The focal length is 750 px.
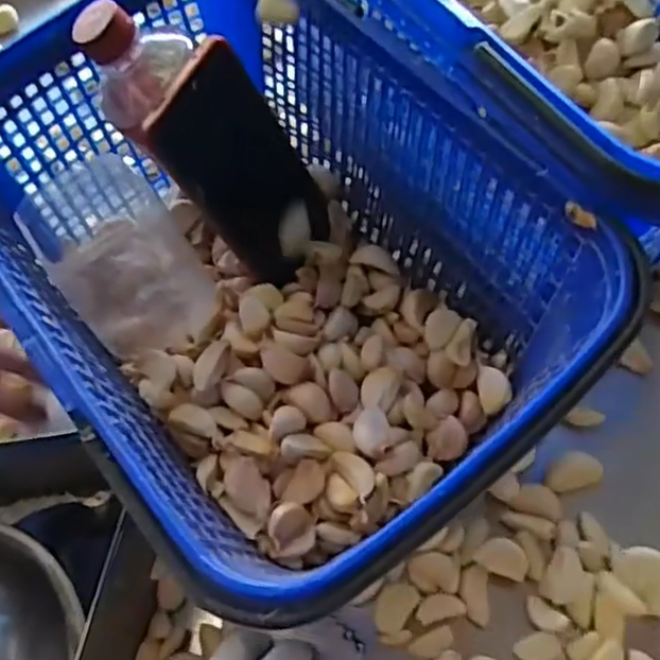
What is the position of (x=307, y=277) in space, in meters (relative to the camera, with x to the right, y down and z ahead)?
(-0.015, -0.035, 0.492)

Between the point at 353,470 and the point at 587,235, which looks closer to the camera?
the point at 587,235

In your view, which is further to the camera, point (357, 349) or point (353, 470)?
point (357, 349)

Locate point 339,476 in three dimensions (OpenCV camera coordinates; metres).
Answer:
(0.005, 0.081, 0.411)

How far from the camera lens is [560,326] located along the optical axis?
0.38 metres

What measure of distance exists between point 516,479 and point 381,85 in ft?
0.79

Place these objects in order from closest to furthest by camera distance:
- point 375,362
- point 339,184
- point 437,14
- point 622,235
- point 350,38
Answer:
1. point 622,235
2. point 437,14
3. point 350,38
4. point 375,362
5. point 339,184

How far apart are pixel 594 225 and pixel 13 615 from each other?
1.211 ft

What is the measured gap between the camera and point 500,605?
1.437 ft

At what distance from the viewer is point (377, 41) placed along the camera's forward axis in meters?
0.38

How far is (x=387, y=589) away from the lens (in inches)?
16.88

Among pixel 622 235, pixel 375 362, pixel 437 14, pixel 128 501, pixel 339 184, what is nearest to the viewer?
pixel 128 501

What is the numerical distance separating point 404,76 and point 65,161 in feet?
0.72

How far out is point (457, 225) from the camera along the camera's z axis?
42.7 centimetres

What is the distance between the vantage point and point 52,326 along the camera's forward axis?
1.143ft

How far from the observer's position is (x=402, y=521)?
0.28 metres

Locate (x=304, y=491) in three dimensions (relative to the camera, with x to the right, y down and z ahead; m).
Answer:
(-0.014, 0.089, 0.407)

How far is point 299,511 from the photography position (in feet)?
1.31

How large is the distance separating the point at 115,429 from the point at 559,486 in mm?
277

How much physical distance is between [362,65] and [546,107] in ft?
0.38

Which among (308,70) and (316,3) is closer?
(316,3)

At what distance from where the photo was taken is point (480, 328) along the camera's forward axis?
0.47 m
